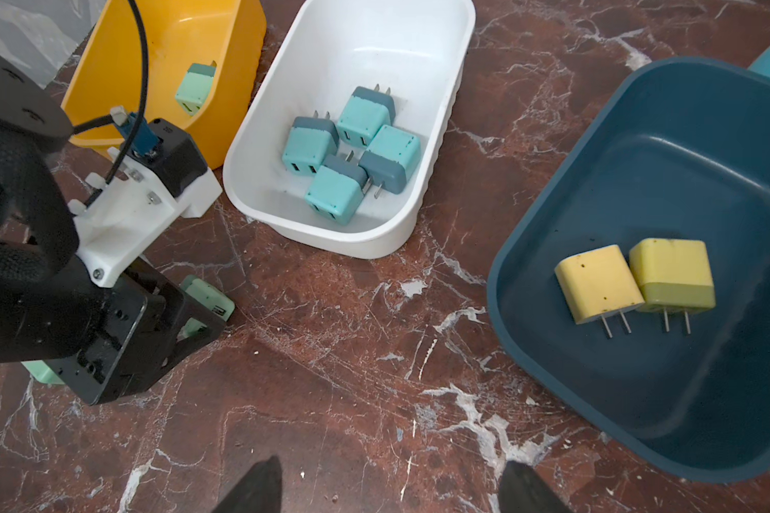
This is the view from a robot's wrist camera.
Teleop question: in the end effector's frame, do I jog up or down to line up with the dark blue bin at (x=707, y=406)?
Down.
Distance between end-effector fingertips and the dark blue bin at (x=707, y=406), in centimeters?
24.2 cm.
